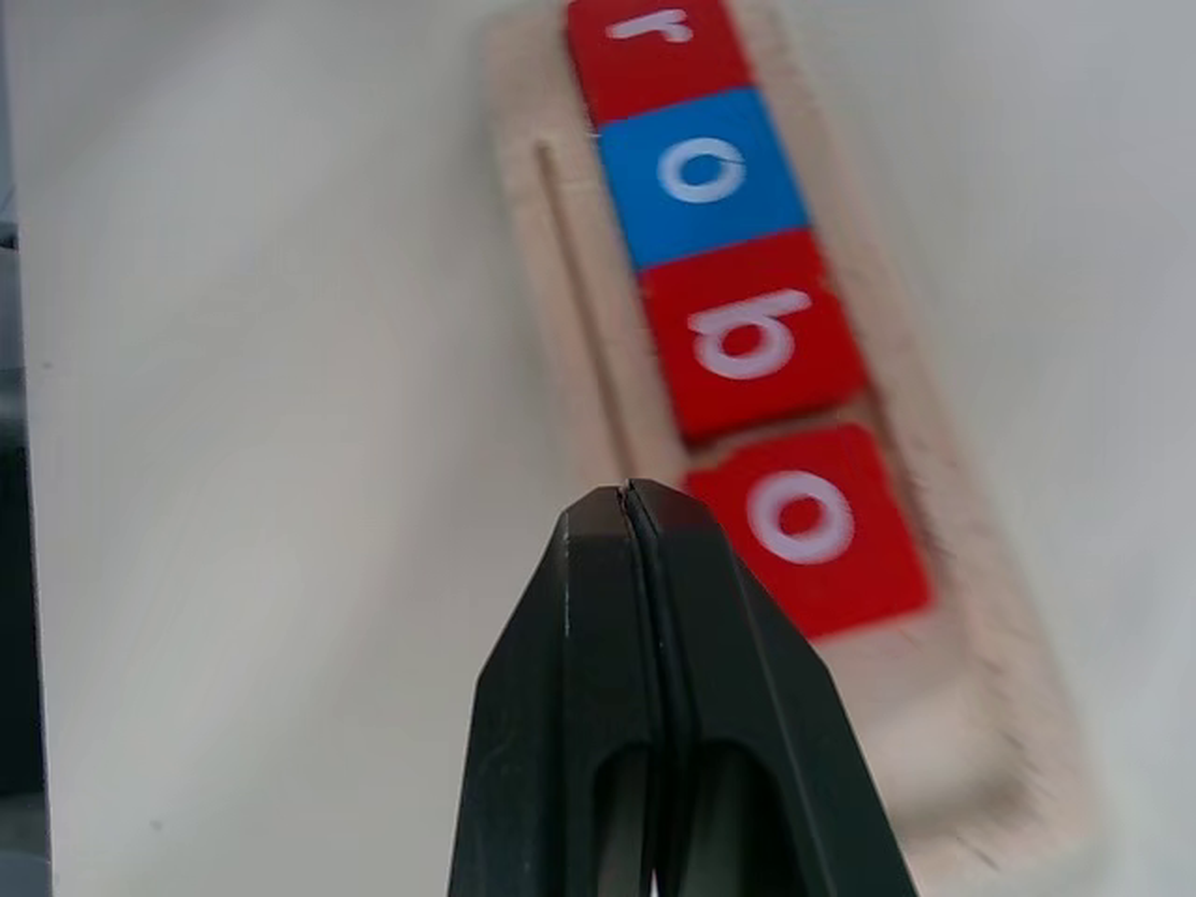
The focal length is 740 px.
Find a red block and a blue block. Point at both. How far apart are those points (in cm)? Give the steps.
Red block: at (804, 503), depth ≈ 10.7 cm
Blue block: at (699, 178), depth ≈ 12.5 cm
Offset across the image ≈ 5.5 cm
Depth offset = 12.5 - 10.7 = 1.8 cm
Total distance = sqrt(offset across the image^2 + depth offset^2) = sqrt(5.5^2 + 1.8^2) = 5.8 cm
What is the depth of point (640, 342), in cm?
12.4
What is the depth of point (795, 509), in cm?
10.7
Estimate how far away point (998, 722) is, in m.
0.109
